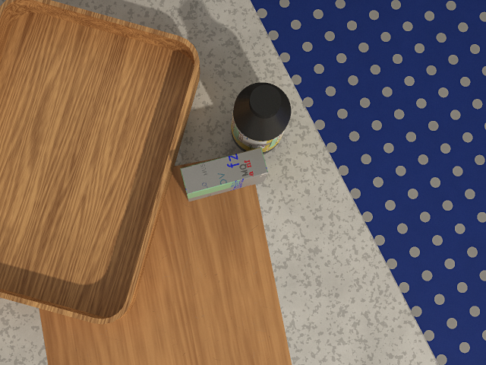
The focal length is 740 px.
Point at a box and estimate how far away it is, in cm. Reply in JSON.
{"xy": [224, 174], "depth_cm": 75.4}
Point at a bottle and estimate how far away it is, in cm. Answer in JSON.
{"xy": [260, 117], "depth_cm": 70.6}
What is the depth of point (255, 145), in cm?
77.4
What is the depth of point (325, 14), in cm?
154.1
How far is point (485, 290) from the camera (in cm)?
147.9
